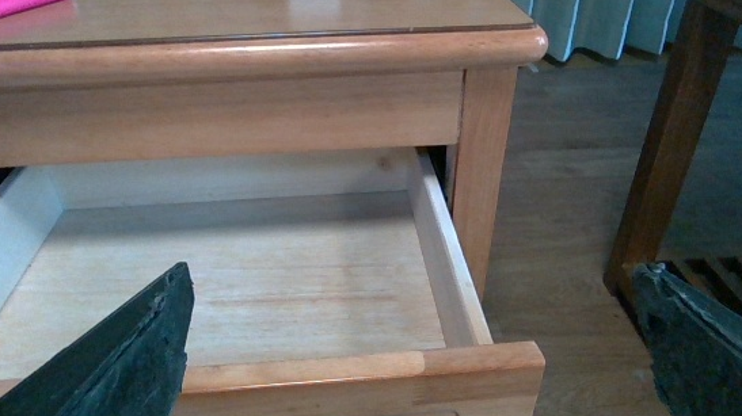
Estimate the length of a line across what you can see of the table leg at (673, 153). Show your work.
True span ≈ 5.9 cm
Opposite edges: (645, 144), (690, 159)
Span in the image = √((690 - 645)² + (159 - 144)²) = 47 px
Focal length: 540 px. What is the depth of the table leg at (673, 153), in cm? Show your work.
Depth = focal length · true span / span in the image = 540 · 5.9 / 47 = 67.8 cm
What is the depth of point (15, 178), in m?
0.440
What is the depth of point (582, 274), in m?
0.844
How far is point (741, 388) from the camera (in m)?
0.073
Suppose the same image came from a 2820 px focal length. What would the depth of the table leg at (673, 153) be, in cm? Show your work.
Depth = focal length · true span / span in the image = 2820 · 5.9 / 47 = 354.0 cm
